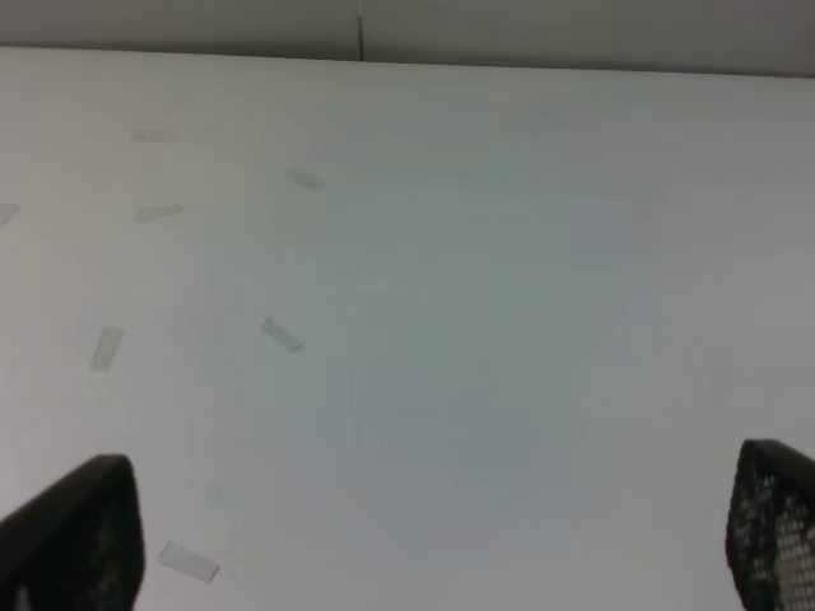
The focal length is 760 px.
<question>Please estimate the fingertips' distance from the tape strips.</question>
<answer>0.353 metres.</answer>
